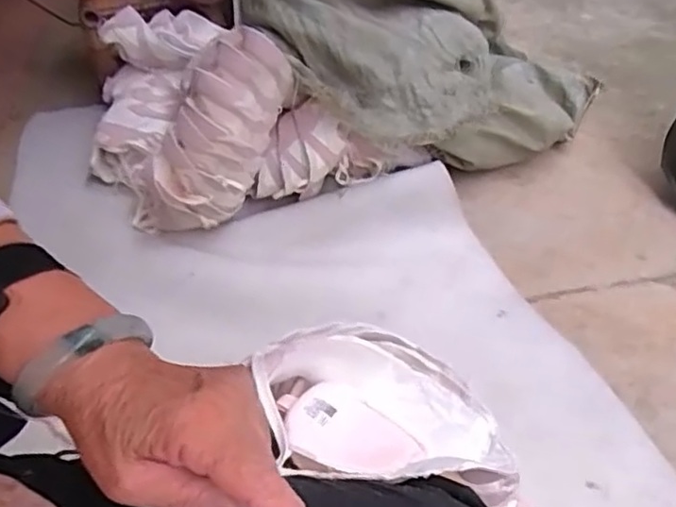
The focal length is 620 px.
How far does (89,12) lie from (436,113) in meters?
0.733

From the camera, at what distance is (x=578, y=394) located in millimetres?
831

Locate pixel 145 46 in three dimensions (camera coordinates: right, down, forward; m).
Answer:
(-0.332, -0.365, 1.182)

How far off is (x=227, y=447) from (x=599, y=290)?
87.1 centimetres

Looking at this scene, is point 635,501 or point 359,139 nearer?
point 635,501

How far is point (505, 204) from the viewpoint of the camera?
1180 mm

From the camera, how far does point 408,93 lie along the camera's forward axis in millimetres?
1108

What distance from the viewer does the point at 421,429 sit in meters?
0.496

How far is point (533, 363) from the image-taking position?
877mm

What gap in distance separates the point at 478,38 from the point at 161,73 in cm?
60.8

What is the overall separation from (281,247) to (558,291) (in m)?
0.484

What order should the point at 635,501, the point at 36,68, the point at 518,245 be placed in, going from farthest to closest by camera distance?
the point at 36,68
the point at 518,245
the point at 635,501

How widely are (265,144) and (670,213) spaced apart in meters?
0.779

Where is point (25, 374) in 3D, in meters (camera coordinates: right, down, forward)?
(-0.139, 0.055, 0.302)

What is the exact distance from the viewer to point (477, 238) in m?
1.088

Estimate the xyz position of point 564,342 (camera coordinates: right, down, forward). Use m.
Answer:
(0.345, 0.135, 0.898)

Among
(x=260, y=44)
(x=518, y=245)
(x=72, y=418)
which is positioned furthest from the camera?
(x=518, y=245)

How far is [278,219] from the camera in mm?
1140

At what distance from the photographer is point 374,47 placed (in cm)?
110.5

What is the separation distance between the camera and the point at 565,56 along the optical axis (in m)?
1.670

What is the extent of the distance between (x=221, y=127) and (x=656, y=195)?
0.842 metres

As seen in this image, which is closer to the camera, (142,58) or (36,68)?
(142,58)

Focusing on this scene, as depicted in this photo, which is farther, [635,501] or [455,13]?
[455,13]
